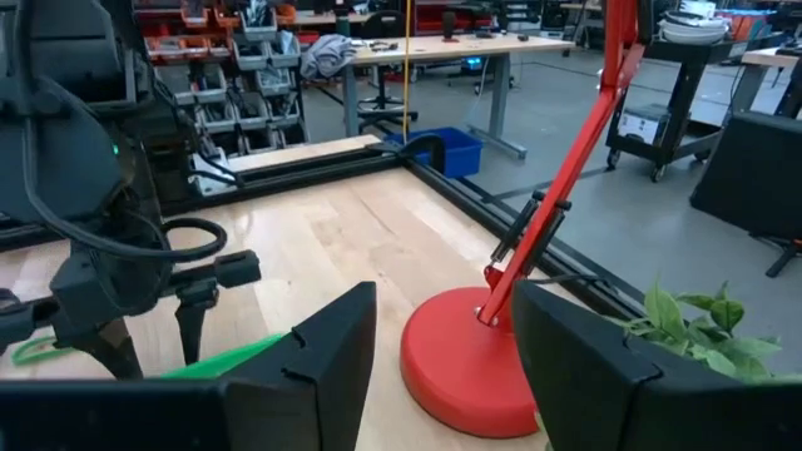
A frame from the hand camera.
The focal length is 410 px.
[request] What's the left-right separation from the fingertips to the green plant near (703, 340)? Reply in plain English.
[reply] Maybe 12.3 cm right.
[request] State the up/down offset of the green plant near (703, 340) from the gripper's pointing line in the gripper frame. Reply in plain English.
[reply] 5.4 cm down in the tool frame.
